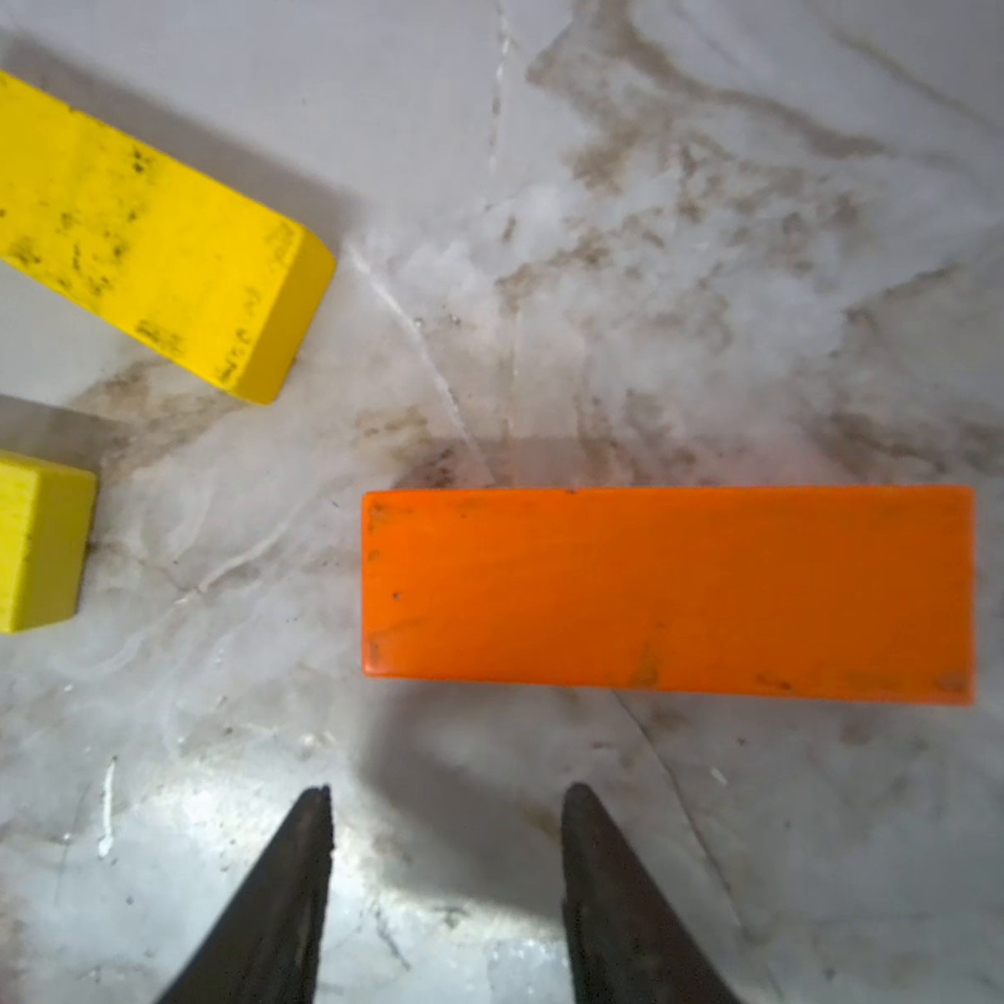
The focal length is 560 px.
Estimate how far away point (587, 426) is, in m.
0.10
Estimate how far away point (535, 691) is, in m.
0.10
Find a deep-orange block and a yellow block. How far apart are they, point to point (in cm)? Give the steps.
Deep-orange block: at (719, 591), depth ~ 8.3 cm
Yellow block: at (167, 253), depth ~ 10.0 cm
Offset in the image plane ~ 10.4 cm
Depth offset = 10.0 - 8.3 = 1.7 cm
Total distance = sqrt(offset in the image plane**2 + depth offset**2) = sqrt(10.4**2 + 1.7**2) = 10.5 cm
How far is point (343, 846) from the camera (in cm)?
10.6
